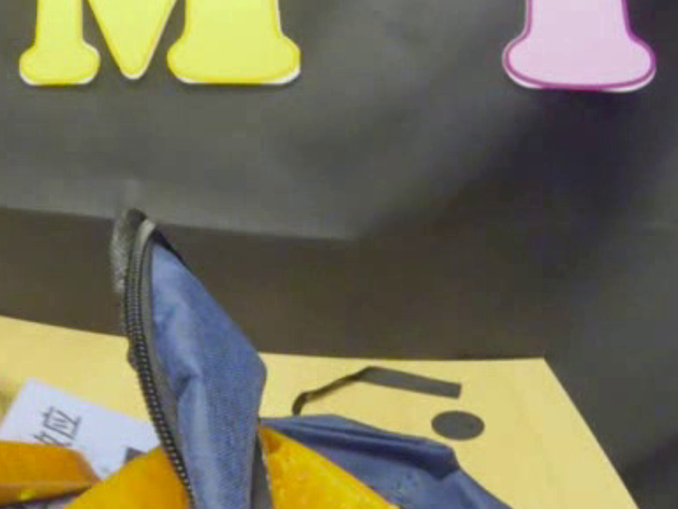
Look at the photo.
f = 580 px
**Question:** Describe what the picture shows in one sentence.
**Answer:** An open navy blue fabric bag with a black zip and an orange lining sits on a light wooden surface, in front of a dark backdrop with large colourful letters.

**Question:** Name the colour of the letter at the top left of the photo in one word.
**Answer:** Yellow

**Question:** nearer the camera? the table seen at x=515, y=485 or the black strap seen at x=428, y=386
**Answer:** the table

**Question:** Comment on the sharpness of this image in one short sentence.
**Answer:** The image is somewhat soft and lacks fine detail.

